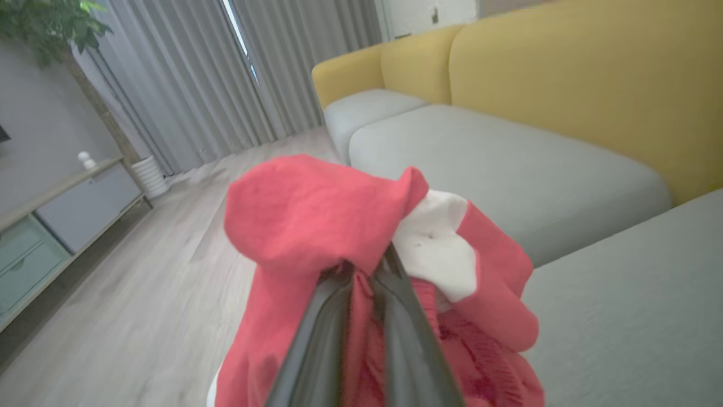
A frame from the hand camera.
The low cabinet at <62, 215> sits 153.1 centimeters from the camera.
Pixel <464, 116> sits 113.5 centimeters from the camera.
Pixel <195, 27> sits 270.1 centimeters from the camera.
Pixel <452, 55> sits 133.3 centimeters from the camera.
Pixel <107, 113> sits 229.9 centimeters from the camera.
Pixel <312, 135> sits 299.5 centimeters from the camera.
